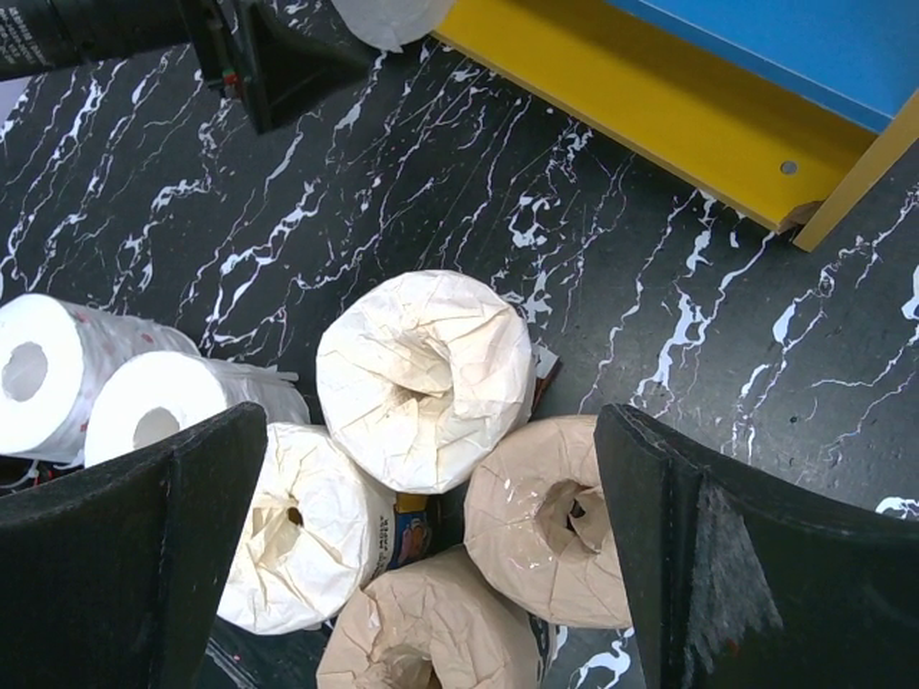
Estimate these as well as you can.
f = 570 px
Question: With y growing downward, would a filter keeping objects whose y is smaller than the y of the paper towel wrapper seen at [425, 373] keep the tan roll seen at [428, 625]?
Answer: no

Question: Which half of the photo, right or left, would you crop off to get rid of the white roll seen at [62, 348]?
Answer: left

Question: If the items were numbered upward starting from the bottom of the picture, which of the paper towel wrapper or the tan roll seen at [428, 625] gets the smaller number?
Answer: the tan roll

Question: Going to the white roll seen at [62, 348] after the paper towel wrapper, would the gripper head right or left?
Answer: left

